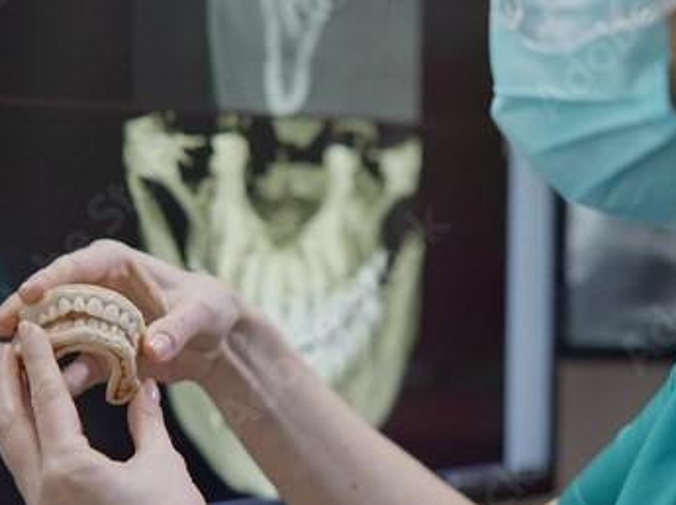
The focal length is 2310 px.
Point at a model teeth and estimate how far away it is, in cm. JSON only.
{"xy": [93, 331], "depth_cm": 120.2}
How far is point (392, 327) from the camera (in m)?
1.775
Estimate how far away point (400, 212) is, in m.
1.773
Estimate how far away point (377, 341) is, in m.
1.750
